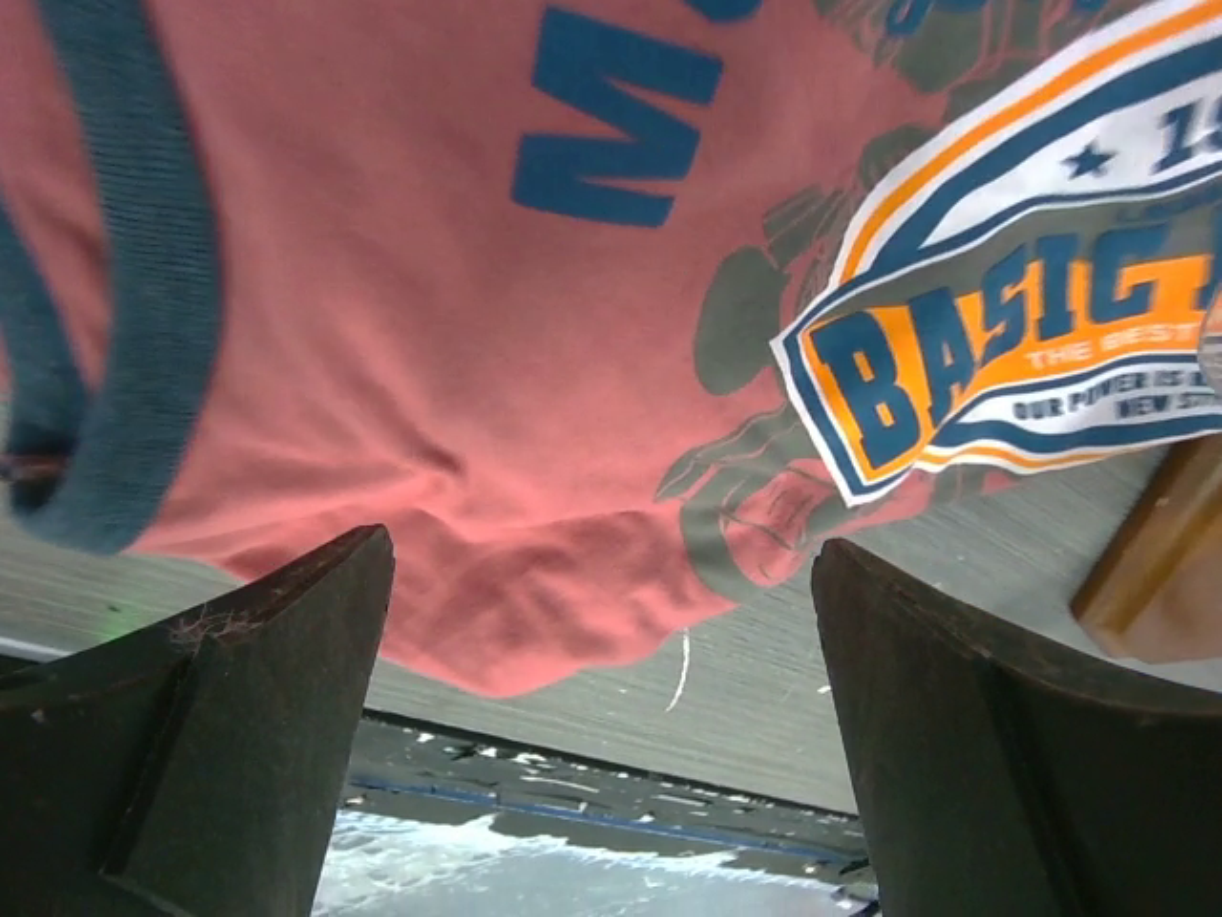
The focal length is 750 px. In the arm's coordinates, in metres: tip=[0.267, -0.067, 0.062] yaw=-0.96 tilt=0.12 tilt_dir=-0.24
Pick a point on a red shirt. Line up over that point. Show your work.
Red shirt: at (382, 344)
Spot straight below the gripper: (593, 475)
Error right in the picture ≈ -0.037 m
Error up in the picture ≈ 0.039 m
Picture right, in the arm's axes = (cos(yaw), sin(yaw)) = (cos(-0.96), sin(-0.96)) = (0.574, -0.819)
Picture up, in the arm's axes = (-sin(yaw), cos(yaw)) = (0.819, 0.574)
Move = error right · picture right + error up · picture up = -0.037 · (0.574, -0.819) + 0.039 · (0.819, 0.574) = (0.011, 0.053) m
Target = tip + move = (0.267, -0.067) + (0.011, 0.053) = (0.278, -0.014) m
Distance to move = √(0.011² + 0.053²) = 0.054 m
Lined up before moving (within 0.02 m)? 0.054 ≥ 0.02, so no
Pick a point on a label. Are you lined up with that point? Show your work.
Label: at (993, 325)
Spot straight below the gripper: (593, 475)
Error right in the picture ≈ 0.086 m
Error up in the picture ≈ 0.027 m
Picture right, in the arm's axes = (cos(yaw), sin(yaw)) = (cos(-0.96), sin(-0.96)) = (0.574, -0.819)
Picture up, in the arm's axes = (-sin(yaw), cos(yaw)) = (0.819, 0.574)
Move = error right · picture right + error up · picture up = 0.086 · (0.574, -0.819) + 0.027 · (0.819, 0.574) = (0.071, -0.055) m
Target = tip + move = (0.267, -0.067) + (0.071, -0.055) = (0.338, -0.122) m
Distance to move = √(0.071² + (-0.055)²) = 0.090 m
Lined up (within 0.02 m)? 0.090 ≥ 0.02, so no
